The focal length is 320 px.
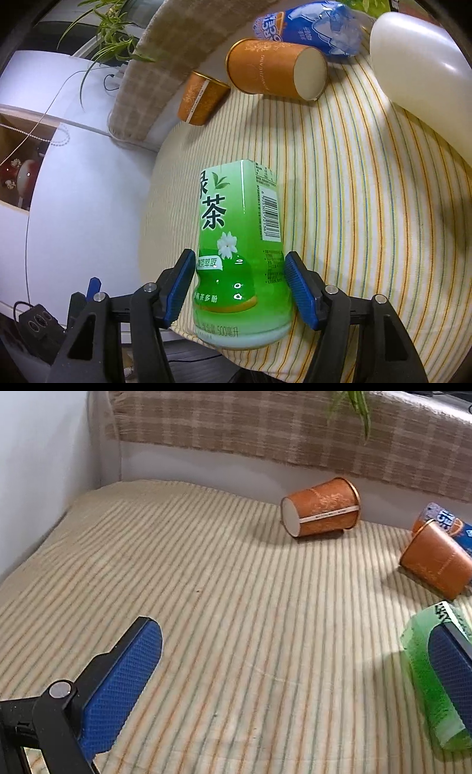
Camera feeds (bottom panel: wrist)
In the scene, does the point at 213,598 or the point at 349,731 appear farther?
the point at 213,598

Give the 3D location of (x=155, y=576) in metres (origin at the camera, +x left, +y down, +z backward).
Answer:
(0.082, -0.005, -0.324)

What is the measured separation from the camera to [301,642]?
0.275 meters

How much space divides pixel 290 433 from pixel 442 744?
412 mm

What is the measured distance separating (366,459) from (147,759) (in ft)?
1.458

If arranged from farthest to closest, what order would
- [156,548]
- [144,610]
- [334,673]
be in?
[156,548] > [144,610] > [334,673]

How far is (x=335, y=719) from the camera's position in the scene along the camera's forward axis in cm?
21.9

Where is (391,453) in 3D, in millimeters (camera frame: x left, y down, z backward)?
(-219, -181, -395)

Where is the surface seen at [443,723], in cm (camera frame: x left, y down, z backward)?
(-14.4, 11.2, -18.7)

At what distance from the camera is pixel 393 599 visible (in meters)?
0.323

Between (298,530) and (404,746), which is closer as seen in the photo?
(404,746)

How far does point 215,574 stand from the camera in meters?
0.335

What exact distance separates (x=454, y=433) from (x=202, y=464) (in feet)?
1.268

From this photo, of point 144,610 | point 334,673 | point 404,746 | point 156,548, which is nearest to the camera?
point 404,746

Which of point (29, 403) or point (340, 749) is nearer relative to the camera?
point (340, 749)

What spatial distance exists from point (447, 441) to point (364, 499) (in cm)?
15.8

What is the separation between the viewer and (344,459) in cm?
42.0

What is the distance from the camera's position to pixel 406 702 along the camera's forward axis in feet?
0.745

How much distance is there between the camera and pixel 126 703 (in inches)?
3.61

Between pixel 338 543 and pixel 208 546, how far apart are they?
16.5 centimetres

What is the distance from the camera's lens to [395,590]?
0.336 meters

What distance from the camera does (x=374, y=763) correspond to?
0.621 feet

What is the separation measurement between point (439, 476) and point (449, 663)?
0.431m
